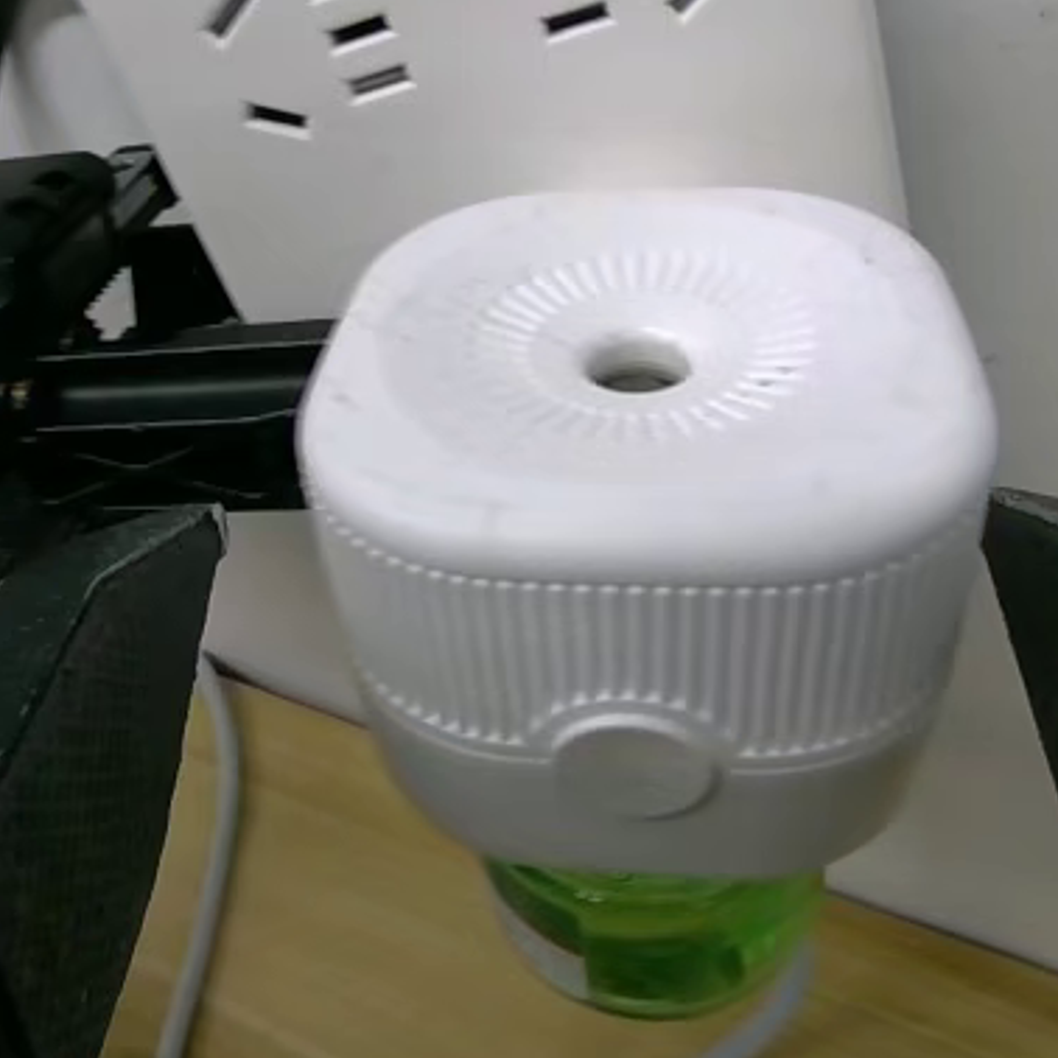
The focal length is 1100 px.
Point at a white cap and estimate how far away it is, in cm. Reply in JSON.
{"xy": [647, 449], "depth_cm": 8.2}
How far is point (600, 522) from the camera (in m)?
0.076
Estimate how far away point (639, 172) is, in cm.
13.0
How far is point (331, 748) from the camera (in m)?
0.374
